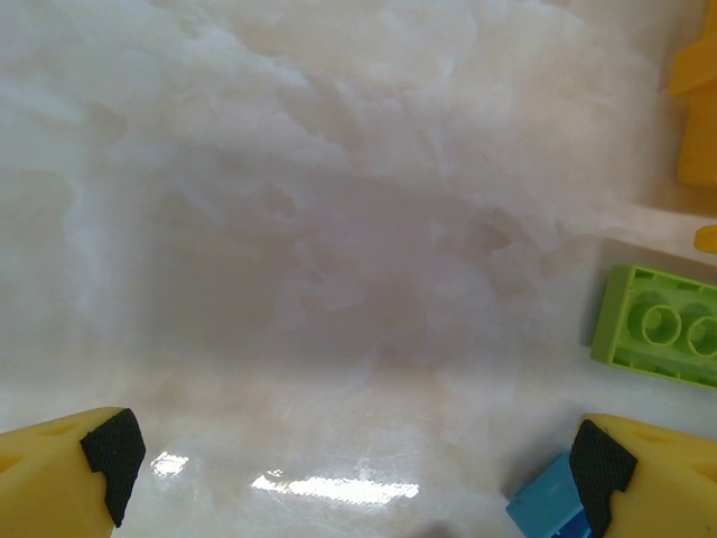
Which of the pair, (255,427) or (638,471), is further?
(255,427)

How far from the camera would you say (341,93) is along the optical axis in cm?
13.4

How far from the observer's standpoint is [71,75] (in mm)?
127

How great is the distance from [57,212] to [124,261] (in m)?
0.024

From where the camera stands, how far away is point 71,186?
128 mm

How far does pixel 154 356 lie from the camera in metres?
0.132

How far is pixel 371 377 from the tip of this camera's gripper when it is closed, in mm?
45

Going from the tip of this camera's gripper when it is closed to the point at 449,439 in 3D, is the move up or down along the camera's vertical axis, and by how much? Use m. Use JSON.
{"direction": "down", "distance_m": 0.020}

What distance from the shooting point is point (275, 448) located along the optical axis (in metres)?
0.136

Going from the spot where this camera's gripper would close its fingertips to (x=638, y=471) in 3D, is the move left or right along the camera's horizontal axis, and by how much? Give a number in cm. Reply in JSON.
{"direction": "right", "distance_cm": 4.8}

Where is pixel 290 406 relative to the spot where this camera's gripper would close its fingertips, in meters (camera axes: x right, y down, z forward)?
(-0.019, 0.007, 0.042)

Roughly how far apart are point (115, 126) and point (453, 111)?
102mm

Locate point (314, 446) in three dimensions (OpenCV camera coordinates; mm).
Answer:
(-11, 54, 137)

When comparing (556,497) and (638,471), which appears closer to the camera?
(638,471)

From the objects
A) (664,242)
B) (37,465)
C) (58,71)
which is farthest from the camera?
(664,242)

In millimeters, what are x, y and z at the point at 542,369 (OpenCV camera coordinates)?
(63, 32, 144)

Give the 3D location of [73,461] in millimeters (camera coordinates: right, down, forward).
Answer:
(-47, 32, 74)

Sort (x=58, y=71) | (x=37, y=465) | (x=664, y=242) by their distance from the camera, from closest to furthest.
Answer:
1. (x=37, y=465)
2. (x=58, y=71)
3. (x=664, y=242)

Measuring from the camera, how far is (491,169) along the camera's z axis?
0.140 meters

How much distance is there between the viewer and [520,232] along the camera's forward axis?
0.464ft

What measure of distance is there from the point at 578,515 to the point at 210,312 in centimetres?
12.3

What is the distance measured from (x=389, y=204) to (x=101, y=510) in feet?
0.341

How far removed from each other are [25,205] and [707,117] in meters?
0.207

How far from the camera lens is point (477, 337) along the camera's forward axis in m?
0.141

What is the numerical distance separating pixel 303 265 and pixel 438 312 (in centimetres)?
4.5

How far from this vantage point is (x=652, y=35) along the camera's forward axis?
0.471ft
